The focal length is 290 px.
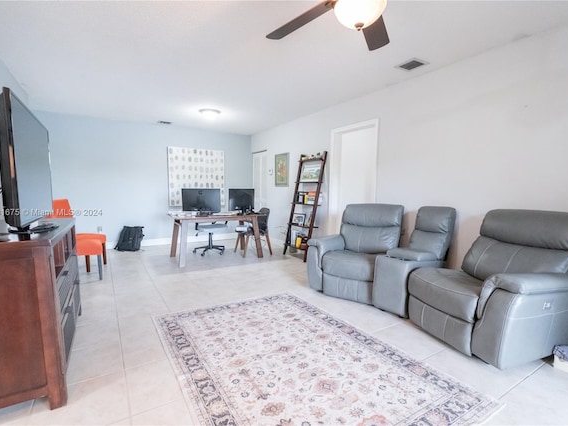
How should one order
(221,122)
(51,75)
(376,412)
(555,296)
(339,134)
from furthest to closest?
(221,122)
(339,134)
(51,75)
(555,296)
(376,412)

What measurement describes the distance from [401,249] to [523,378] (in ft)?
4.03

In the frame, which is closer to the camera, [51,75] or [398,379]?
[398,379]

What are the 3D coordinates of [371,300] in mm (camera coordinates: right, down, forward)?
(848, 844, 2753)

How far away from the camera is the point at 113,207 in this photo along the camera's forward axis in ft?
18.0

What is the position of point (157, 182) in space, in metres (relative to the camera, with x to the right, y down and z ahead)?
(-2.51, -0.61, 5.84)

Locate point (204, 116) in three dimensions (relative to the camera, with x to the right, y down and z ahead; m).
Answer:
(-1.32, -1.62, 4.88)

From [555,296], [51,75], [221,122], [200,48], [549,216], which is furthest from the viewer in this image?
[221,122]

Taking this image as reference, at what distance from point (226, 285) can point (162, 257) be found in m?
1.90

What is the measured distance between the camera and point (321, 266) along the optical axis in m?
3.09

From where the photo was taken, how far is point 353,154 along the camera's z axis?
467 centimetres

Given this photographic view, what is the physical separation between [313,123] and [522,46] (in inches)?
114

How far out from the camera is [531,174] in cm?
235

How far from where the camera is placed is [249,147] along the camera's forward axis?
6807 mm

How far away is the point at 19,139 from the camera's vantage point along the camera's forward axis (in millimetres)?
1592

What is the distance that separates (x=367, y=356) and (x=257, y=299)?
4.35 feet

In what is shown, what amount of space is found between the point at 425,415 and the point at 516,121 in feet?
8.02

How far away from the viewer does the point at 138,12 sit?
209cm

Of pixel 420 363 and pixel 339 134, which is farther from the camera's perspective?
pixel 339 134

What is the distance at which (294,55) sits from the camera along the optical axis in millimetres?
2703

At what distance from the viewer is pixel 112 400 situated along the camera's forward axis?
1.56 metres

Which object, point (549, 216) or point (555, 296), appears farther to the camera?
point (549, 216)

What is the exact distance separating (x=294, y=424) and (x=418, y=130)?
306 centimetres
